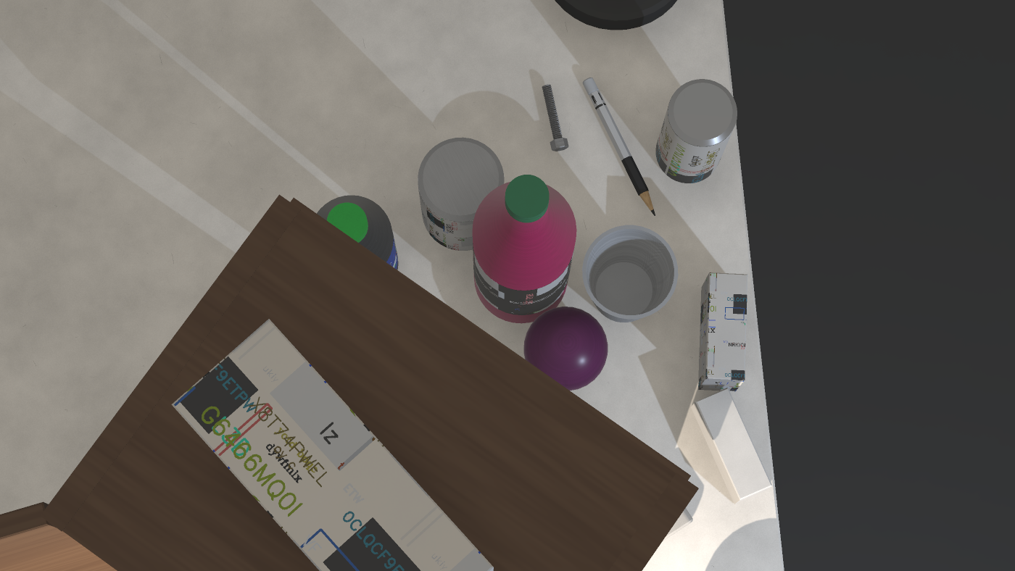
- How far into the scene is the bolt at (x=554, y=121), counting from the camera in metres?
- About 1.83 metres.
- Distance of the bottle at (x=523, y=248) from the lens in metres?
- About 1.59 metres.
- how far away is the can at (x=456, y=188) from the camera in this shot
[metres]
- About 1.70 metres.
